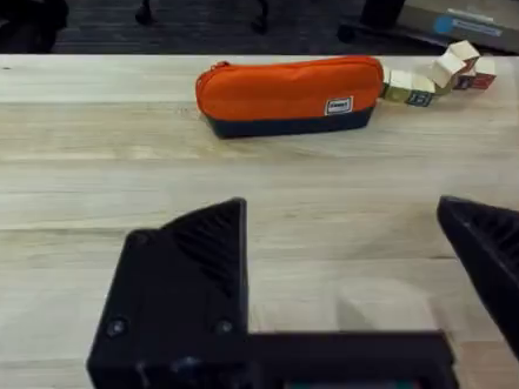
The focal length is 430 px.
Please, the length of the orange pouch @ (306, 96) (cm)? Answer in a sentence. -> Judging from the image, the orange pouch @ (306, 96) is about 22.8 centimeters long.
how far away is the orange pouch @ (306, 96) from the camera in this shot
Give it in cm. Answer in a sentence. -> The z-distance from the camera to the orange pouch @ (306, 96) is 51.5 centimeters.
